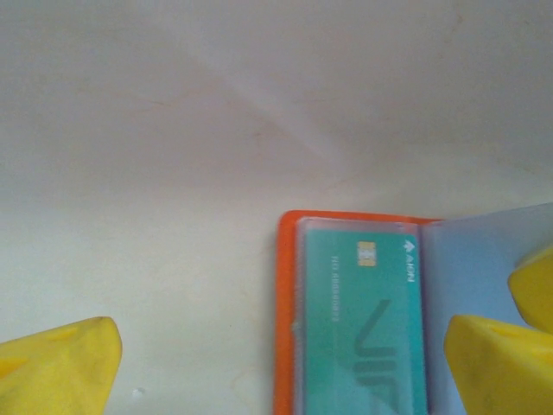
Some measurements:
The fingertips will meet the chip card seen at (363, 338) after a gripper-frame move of 3.5 cm right, 4.1 cm down and 3.7 cm forward.
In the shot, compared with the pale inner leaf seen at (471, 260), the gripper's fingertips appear lower.
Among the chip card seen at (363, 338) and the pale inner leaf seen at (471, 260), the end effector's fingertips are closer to the chip card.
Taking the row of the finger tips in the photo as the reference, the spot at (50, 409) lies below it.
